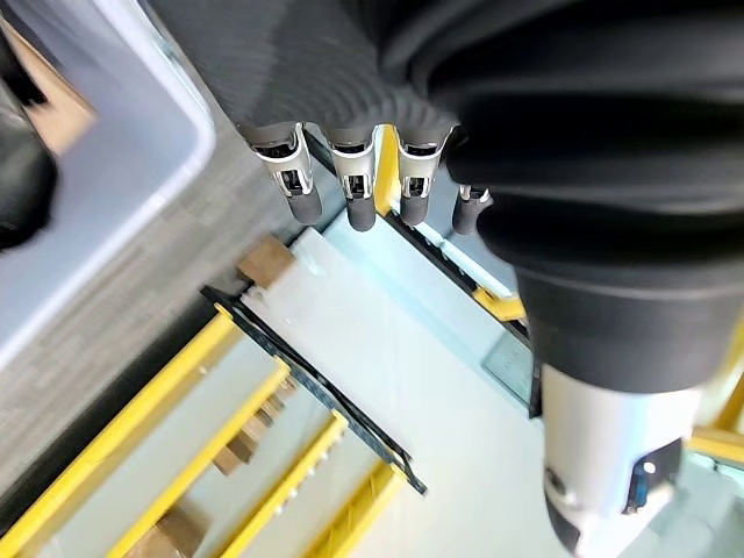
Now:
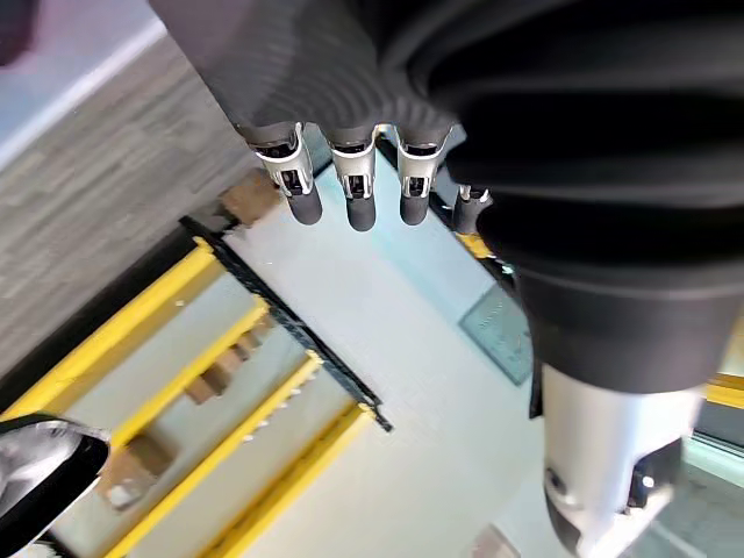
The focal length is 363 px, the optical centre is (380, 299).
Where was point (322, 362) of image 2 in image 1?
[347, 421]
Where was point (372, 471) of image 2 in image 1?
[409, 535]
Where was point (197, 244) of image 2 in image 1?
[217, 311]
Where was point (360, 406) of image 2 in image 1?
[391, 466]
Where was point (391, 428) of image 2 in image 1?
[424, 489]
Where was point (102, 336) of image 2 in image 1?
[129, 414]
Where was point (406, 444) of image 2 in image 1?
[441, 505]
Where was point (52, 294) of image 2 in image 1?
[81, 378]
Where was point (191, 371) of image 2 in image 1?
[217, 442]
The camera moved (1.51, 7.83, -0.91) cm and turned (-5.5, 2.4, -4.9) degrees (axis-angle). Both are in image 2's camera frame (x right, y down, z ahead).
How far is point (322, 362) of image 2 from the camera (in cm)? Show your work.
Same point in image 1: (347, 421)
Lens distortion: small
Without the rotation = (347, 421) rotated by (5.5, -2.4, 4.9) degrees = (324, 380)
Parallax in y = 380 - 362 = 18 px
Pixels from centre = 380 - 299 = 81 px
Depth = (focal length * move down - pixels from centre * move ahead) / parallax = (363 * 7.83 - 81 * (-0.91)) / 18 = (2842.29 - (-73.71)) / 18 = 2916 / 18 = 162.0 cm
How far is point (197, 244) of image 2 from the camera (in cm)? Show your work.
Same point in image 1: (217, 311)
Lens distortion: small
Without the rotation = (217, 311) rotated by (5.5, -2.4, 4.9) degrees = (199, 261)
Parallax in y = 261 - 244 = 17 px
Pixels from centre = 261 - 299 = -38 px
Depth = (focal length * move down - pixels from centre * move ahead) / parallax = (363 * 7.83 - (-38) * (-0.91)) / 17 = (2842.29 - 34.58) / 17 = 2807.71 / 17 = 165.2 cm
